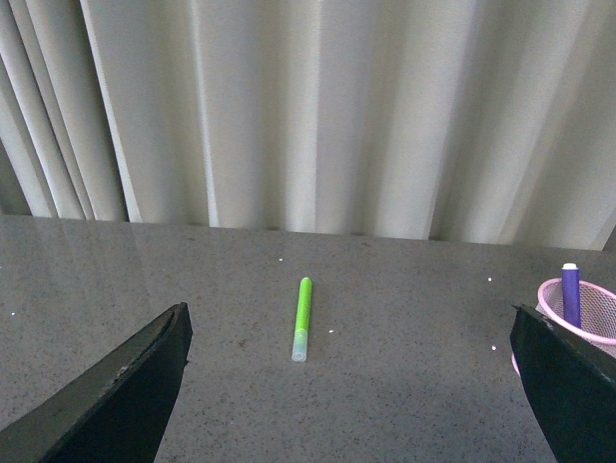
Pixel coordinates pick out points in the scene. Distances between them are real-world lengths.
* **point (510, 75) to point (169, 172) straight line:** 53.2cm
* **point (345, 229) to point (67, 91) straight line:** 45.8cm
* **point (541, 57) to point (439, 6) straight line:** 15.2cm
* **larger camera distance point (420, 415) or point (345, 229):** point (345, 229)
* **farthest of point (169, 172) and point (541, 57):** point (169, 172)
